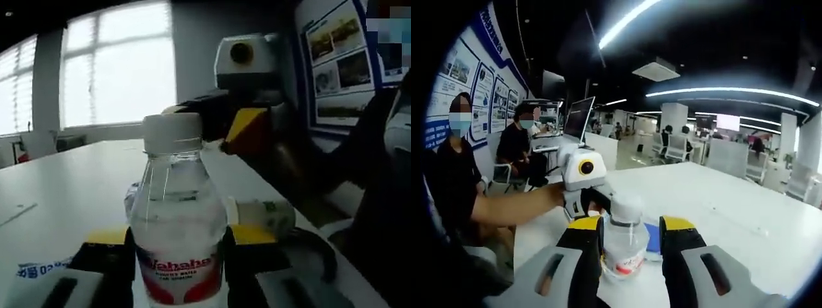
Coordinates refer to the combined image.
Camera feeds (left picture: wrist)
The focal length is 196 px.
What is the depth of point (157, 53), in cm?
235.4
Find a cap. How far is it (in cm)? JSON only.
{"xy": [172, 133], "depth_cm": 8.4}
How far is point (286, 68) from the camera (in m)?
2.260
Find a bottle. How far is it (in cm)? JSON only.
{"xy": [178, 248], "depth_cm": 7.9}
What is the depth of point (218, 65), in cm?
22.3
